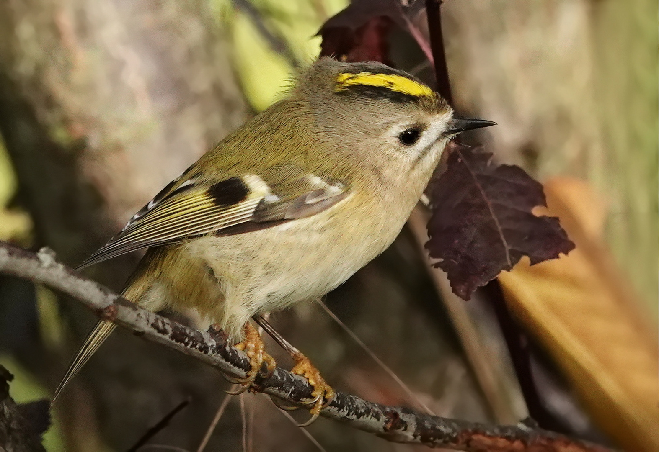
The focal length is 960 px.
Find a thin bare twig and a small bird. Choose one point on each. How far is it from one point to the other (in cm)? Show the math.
Thin bare twig: at (376, 359), depth ~ 17.3 cm
Small bird: at (286, 206), depth ~ 16.1 cm
Offset across the image ~ 3.1 cm
Depth offset = 17.3 - 16.1 = 1.2 cm
Total distance = sqrt(offset across the image**2 + depth offset**2) = sqrt(3.1**2 + 1.2**2) = 3.3 cm
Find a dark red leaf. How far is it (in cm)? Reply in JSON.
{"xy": [487, 220], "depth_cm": 17.5}
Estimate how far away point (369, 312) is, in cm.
17.4
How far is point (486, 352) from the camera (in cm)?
17.6
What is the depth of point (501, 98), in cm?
18.0
